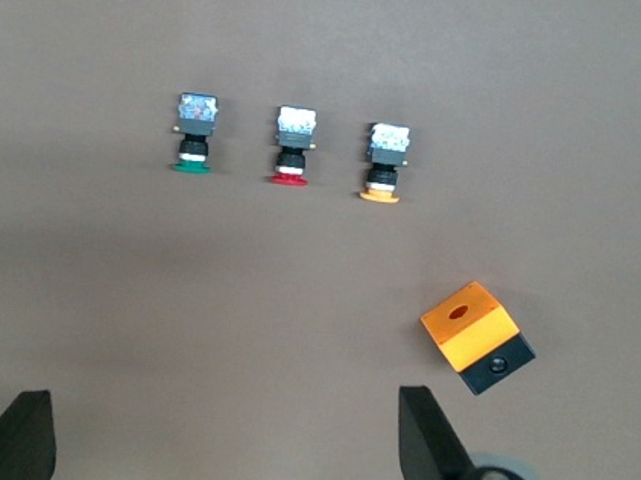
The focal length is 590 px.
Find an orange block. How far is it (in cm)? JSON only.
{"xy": [468, 325], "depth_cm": 55.8}
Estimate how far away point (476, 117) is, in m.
0.59
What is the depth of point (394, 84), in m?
0.59
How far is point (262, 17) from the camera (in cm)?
58.1
